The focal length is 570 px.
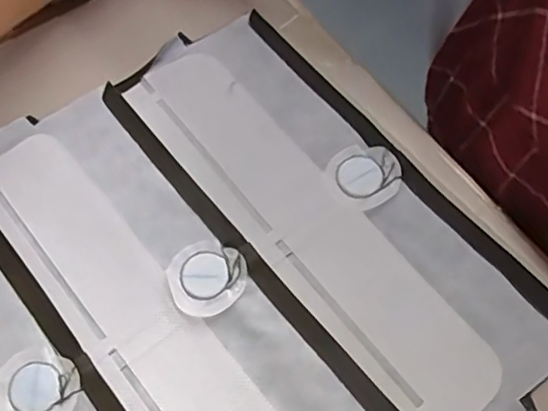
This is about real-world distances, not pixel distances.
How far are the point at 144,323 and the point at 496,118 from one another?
7.66 inches

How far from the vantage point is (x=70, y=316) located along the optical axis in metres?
0.243

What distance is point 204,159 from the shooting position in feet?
0.924

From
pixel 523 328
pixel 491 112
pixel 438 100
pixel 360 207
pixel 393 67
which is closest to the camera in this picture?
pixel 523 328

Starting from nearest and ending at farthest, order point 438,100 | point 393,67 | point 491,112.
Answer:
point 491,112 < point 438,100 < point 393,67

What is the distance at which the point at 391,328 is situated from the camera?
0.795 ft

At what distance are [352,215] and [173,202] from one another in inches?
3.27

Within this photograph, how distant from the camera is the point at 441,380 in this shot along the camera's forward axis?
0.756 feet

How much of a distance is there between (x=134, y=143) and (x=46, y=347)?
10.5 centimetres

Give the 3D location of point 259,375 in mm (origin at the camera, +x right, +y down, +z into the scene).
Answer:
(-6, 70, 231)

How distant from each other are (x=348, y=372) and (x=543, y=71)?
0.150 meters

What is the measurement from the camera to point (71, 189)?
0.271 m

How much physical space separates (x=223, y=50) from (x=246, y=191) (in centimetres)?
8.4

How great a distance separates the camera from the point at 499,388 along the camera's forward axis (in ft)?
0.744

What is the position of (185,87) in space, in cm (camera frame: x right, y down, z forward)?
(-4.5, -5.9, 30.0)

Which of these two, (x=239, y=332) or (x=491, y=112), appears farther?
(x=491, y=112)

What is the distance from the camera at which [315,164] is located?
11.00 inches

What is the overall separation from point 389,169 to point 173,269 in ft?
0.364

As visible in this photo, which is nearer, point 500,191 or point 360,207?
point 360,207

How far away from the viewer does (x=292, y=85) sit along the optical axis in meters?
0.300

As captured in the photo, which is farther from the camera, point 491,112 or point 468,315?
point 491,112

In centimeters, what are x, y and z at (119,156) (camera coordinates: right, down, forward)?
(-7.4, -2.3, 27.8)

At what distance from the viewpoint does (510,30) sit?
0.271 metres
